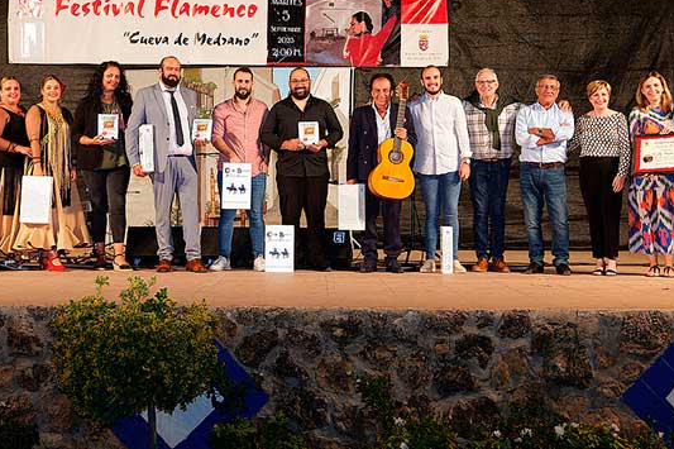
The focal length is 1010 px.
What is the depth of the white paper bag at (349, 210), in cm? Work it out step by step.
Endpoints: (351, 184), (351, 231)
Actual size ≈ 36.1 cm
Apparent size = 231 − 184 = 47 px
Distance from the camera = focal length × actual size / apparent size = 1010 × 36.1 / 47 = 775.8 cm
